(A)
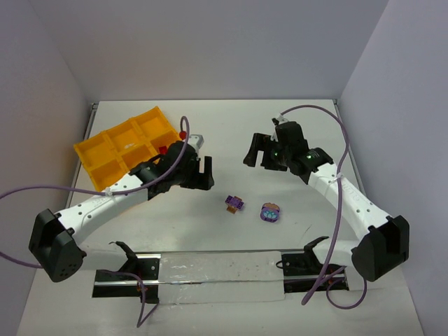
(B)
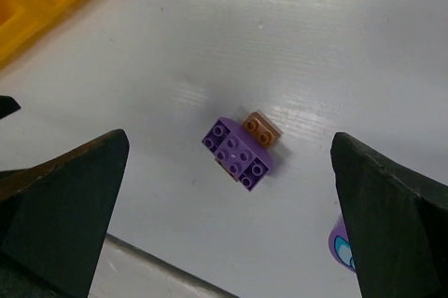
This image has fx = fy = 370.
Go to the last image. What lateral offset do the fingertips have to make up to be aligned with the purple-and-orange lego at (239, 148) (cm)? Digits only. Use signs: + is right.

+0.4

